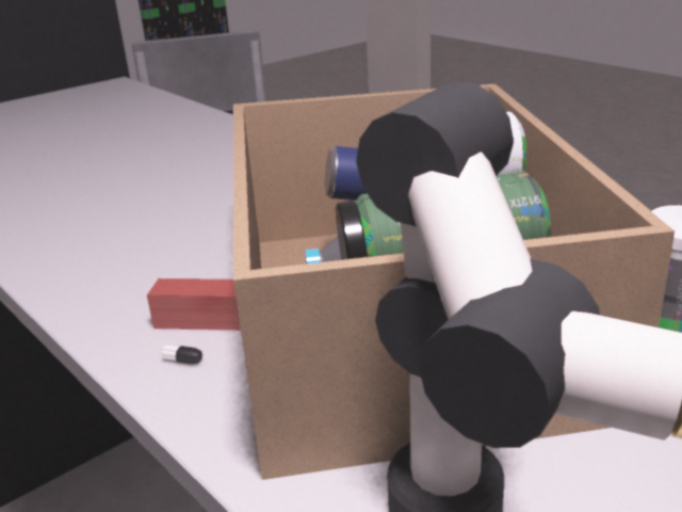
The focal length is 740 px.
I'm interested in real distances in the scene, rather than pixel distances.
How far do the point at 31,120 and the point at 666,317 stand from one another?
119.3 cm

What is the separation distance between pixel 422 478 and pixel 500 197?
21.3 cm

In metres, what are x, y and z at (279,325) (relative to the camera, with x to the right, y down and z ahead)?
(-0.040, 0.046, 0.488)

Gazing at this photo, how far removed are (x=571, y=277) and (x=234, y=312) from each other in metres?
0.44

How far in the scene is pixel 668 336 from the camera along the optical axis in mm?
304

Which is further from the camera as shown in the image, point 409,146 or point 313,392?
point 313,392

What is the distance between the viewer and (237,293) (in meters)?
0.47

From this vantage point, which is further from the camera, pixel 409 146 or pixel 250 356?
pixel 250 356

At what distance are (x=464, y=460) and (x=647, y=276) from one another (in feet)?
0.61

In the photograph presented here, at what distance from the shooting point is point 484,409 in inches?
12.26

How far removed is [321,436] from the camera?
53.6 centimetres

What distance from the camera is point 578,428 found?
1.860 feet

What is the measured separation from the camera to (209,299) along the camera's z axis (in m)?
0.71

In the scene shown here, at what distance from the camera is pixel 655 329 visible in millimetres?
311

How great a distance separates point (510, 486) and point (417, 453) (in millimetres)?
96

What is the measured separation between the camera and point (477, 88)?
0.40 meters

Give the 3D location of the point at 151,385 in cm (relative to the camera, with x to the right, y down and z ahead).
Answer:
(-16.6, 11.4, 65.8)

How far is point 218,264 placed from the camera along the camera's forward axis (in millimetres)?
854

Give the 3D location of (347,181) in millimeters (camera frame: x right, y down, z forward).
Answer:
(7, -73, 723)

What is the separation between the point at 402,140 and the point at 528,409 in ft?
0.48
